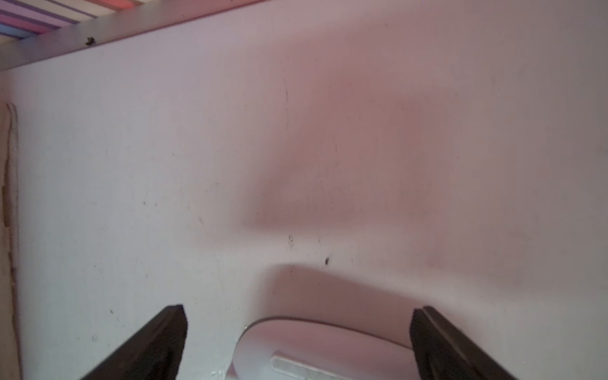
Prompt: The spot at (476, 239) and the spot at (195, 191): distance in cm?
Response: 15.4 cm

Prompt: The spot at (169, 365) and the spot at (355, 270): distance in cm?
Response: 8.8 cm

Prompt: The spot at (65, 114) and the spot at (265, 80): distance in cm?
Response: 14.5 cm

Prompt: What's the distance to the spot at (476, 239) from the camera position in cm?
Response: 11.5 cm

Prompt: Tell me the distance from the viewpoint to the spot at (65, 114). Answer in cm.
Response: 16.2 cm

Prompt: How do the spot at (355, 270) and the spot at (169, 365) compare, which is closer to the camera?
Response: the spot at (169, 365)

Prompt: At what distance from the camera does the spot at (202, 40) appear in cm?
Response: 14.6 cm

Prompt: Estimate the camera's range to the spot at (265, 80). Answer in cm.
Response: 13.7 cm

